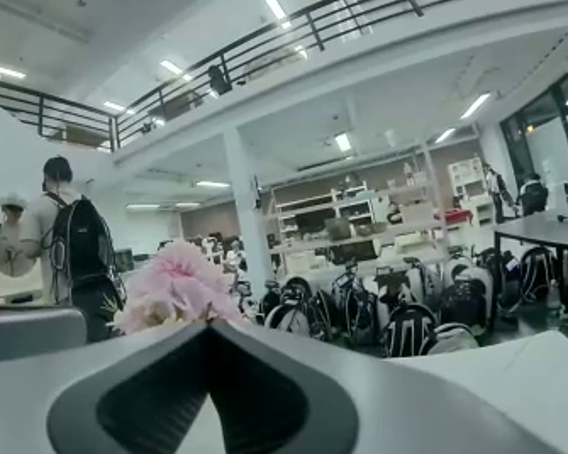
From where the camera sits, does point <419, 314> lie nearer than the backpack located at <78, 248>?
[A] No
[B] Yes
A
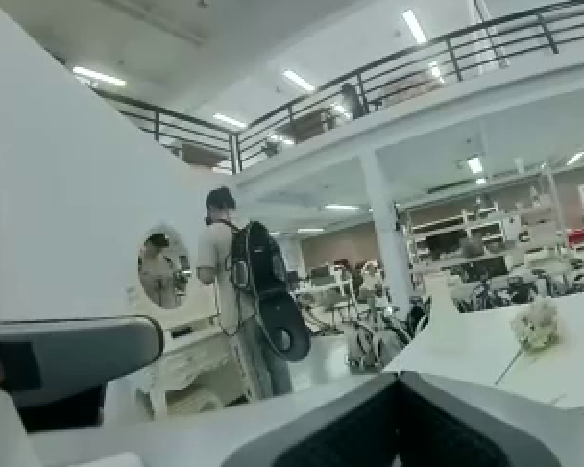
From where the camera sits, does the flowers located at <535, 325> lie nearer than point <533, 93>?
[A] No
[B] Yes
B
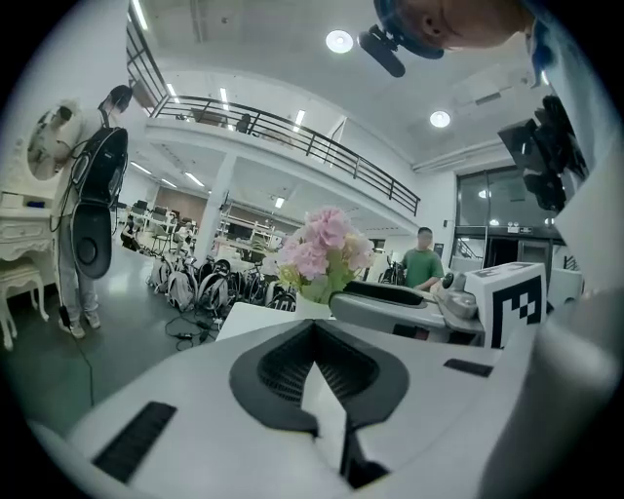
From where the camera sits, does point <368, 216> lie nearer than point <274, 151>?
[A] Yes
[B] No
B
